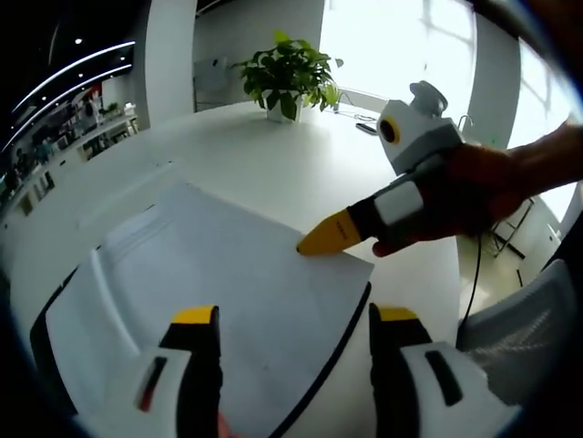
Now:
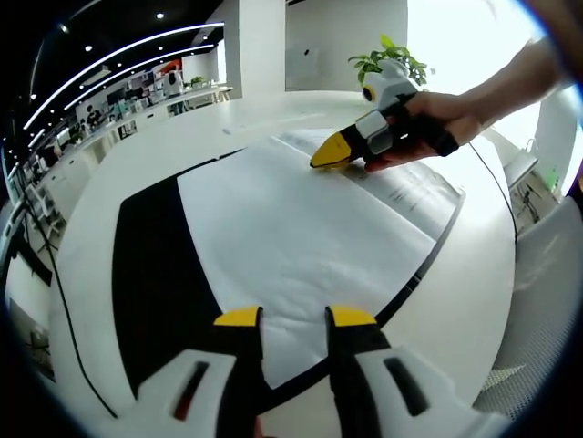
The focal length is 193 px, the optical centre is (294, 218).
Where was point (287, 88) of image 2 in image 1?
[197, 104]
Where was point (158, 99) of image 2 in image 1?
[77, 134]
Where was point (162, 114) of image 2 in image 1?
[74, 159]
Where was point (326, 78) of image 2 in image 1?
[235, 87]
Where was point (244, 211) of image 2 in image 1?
out of view
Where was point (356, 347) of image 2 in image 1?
on the gripper
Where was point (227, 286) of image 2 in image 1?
out of view
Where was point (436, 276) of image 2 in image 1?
out of view
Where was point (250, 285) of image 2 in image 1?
out of view
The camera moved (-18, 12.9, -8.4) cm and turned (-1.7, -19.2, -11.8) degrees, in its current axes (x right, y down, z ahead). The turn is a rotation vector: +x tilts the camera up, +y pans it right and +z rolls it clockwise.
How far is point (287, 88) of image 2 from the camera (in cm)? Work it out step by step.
Match in image 1: (197, 104)
Lens distortion: too large to triangulate
Depth by eye ≈ 304.8 cm
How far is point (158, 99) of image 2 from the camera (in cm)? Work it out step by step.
Match in image 1: (77, 134)
Lens distortion: too large to triangulate
Depth by eye ≈ 291.5 cm
